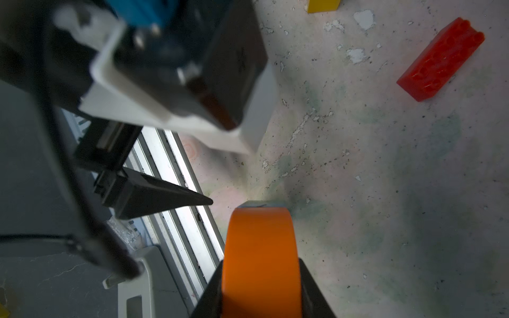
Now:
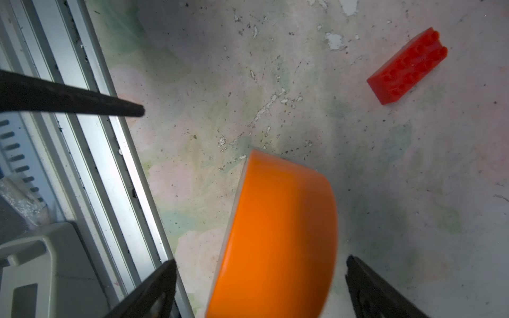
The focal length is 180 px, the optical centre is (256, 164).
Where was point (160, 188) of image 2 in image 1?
[219, 211]
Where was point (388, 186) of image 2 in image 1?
[442, 182]
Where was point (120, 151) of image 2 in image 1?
[186, 184]
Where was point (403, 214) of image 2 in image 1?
[468, 210]
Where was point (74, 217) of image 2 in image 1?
[158, 241]
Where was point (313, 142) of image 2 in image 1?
[350, 151]
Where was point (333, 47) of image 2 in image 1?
[356, 60]
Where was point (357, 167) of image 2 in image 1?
[402, 167]
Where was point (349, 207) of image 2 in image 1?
[400, 209]
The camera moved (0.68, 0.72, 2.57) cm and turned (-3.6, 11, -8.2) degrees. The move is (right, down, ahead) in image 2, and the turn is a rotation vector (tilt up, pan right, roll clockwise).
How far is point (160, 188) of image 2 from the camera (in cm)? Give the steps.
In image 1: (219, 211)
Lens distortion: small
With the camera's turn undone = (219, 211) rotated by (3.6, -11, 8.2) degrees = (176, 193)
Shift in x = 176 − 160 = 16 px
Pixels from centre = 176 − 256 = -80 px
Depth = (focal length × move right − pixels from centre × move ahead) / shift = (180 × 0.68 − (-80) × 2.57) / 16 = (122.4 − (-205.6)) / 16 = 328 / 16 = 20.5 cm
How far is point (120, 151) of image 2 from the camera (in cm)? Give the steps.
In image 1: (186, 184)
Lens distortion: small
With the camera's turn undone = (186, 184) rotated by (3.6, -11, 8.2) degrees = (141, 160)
Shift in x = 141 − 120 = 21 px
Pixels from centre = 141 − 256 = -115 px
Depth = (focal length × move right − pixels from centre × move ahead) / shift = (180 × 0.68 − (-115) × 2.57) / 21 = (122.4 − (-295.55)) / 21 = 417.95 / 21 = 19.9 cm
